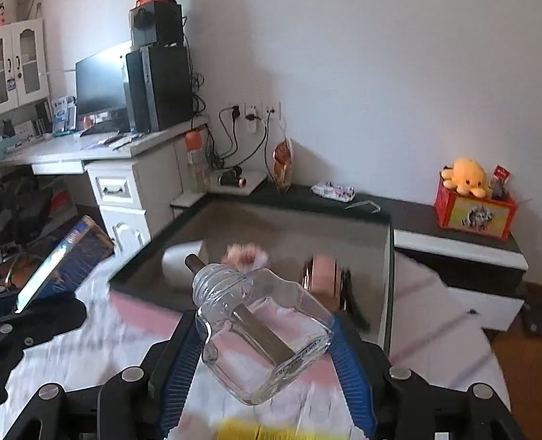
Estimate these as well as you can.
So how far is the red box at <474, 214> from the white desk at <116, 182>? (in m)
Roughly 1.390 m

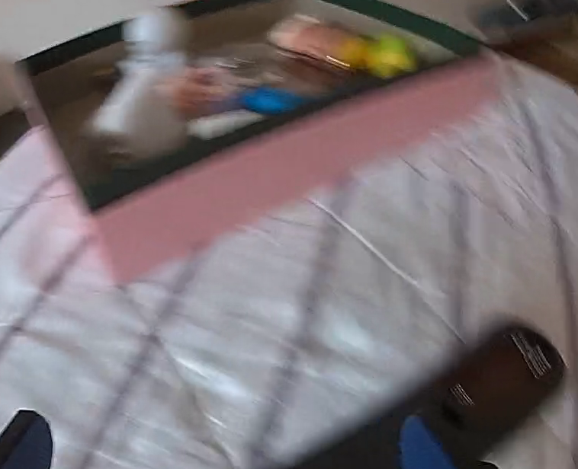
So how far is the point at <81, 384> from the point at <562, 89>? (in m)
Roughly 0.445 m

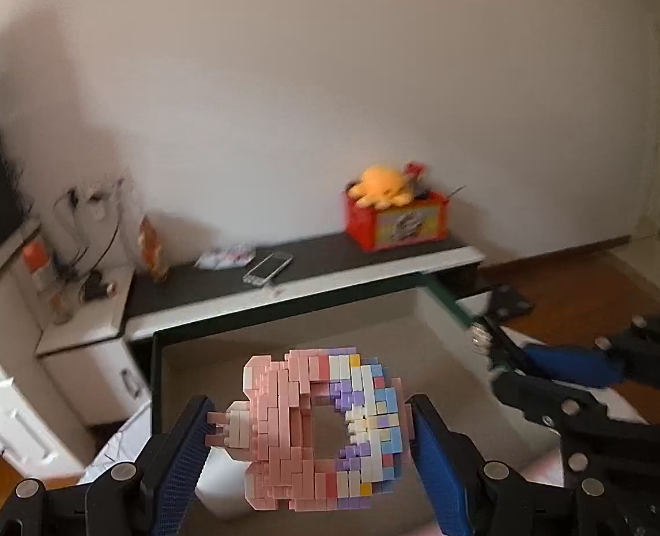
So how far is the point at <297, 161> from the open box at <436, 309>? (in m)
Roughly 0.951 m

